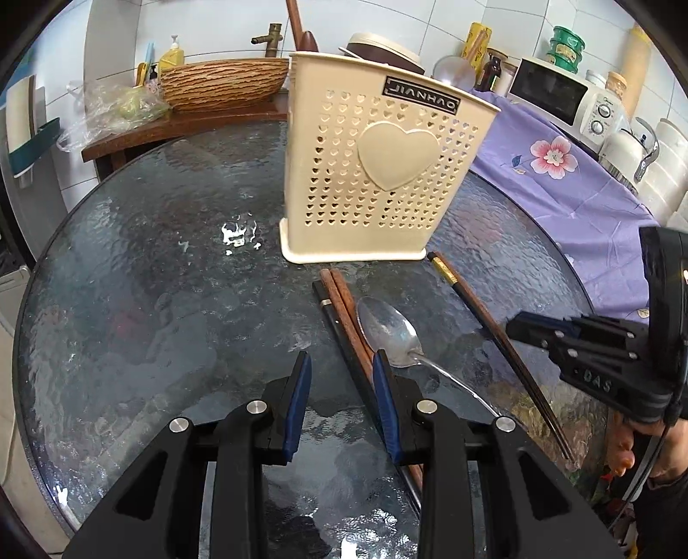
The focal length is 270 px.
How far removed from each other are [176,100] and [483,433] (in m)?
0.810

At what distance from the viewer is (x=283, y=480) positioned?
11.0 centimetres

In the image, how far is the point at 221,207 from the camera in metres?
0.246

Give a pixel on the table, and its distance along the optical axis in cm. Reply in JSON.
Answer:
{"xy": [151, 280], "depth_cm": 17.3}

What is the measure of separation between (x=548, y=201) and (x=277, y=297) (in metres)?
0.743

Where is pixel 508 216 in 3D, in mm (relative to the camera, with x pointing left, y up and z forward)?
(-289, 128, 383)

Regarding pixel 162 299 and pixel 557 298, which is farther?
pixel 557 298

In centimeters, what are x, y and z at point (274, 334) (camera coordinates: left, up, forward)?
(4.6, -3.0, 16.8)

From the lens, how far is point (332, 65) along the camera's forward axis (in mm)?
98

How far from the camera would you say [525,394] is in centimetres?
16.8

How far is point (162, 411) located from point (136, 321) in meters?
0.072

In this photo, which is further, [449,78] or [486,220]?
[486,220]

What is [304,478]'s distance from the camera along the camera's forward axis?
11.3 cm

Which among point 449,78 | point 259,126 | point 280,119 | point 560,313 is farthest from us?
point 280,119

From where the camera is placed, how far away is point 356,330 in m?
0.174

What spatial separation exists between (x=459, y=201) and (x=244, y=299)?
34.4 cm

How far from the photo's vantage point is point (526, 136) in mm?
599

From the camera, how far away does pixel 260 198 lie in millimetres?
268
